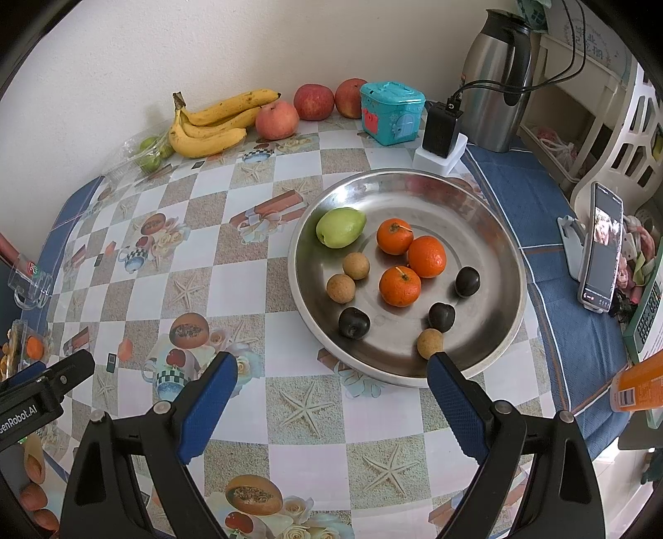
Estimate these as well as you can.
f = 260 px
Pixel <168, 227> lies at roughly 31 cm from the camera.
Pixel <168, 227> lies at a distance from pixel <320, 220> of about 24 cm.
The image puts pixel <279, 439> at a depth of 19 cm.
